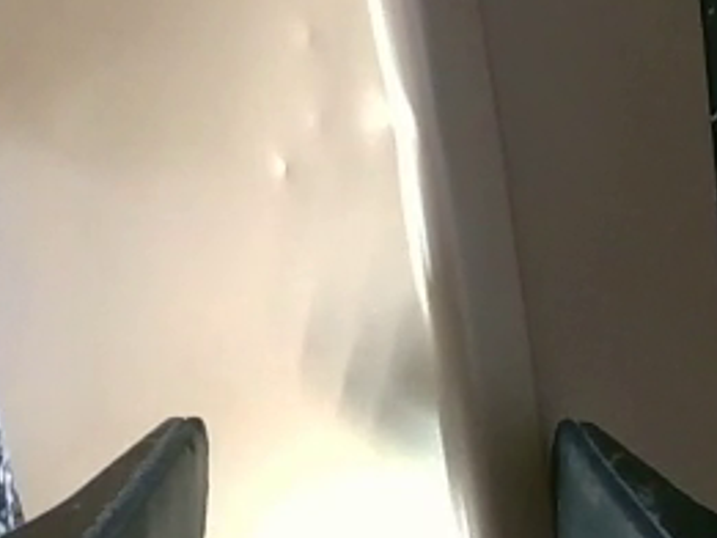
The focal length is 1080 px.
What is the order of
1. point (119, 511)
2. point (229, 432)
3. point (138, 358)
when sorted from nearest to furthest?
point (119, 511), point (229, 432), point (138, 358)

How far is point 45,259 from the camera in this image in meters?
0.232

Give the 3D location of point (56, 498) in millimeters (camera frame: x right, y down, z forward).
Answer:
(-74, 56, 264)

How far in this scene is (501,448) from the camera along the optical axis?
140 millimetres

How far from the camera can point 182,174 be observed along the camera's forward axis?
0.176 meters

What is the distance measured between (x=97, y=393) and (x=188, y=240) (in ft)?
0.203

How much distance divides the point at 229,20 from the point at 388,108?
34 mm

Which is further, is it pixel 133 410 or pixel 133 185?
pixel 133 410

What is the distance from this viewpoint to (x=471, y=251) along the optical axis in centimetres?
13.6

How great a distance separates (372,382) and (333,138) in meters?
0.034

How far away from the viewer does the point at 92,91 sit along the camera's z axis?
0.194 meters

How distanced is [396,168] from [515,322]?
0.026m

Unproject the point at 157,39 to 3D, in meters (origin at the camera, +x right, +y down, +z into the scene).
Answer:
(-0.032, -0.036, 0.172)

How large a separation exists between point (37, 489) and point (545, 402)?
0.171 m

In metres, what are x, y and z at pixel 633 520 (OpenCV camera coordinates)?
(0.027, 0.024, 0.103)

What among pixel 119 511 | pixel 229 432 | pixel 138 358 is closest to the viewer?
pixel 119 511

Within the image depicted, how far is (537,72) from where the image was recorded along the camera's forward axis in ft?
0.472

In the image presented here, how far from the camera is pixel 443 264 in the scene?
135mm

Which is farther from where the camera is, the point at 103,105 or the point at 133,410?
the point at 133,410

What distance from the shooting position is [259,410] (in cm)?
17.5

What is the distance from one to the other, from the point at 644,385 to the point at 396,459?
41mm

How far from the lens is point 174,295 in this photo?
0.188 meters
